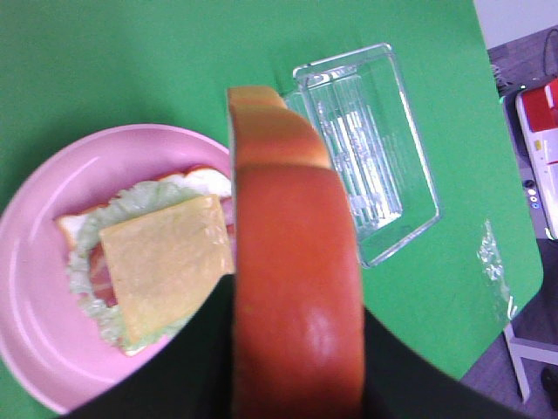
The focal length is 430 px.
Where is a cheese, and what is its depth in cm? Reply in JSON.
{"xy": [167, 255], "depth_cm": 30.6}
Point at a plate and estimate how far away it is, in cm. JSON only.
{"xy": [53, 349], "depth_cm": 28.2}
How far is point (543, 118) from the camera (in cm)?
159.0
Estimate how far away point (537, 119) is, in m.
1.61
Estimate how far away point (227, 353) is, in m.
0.08
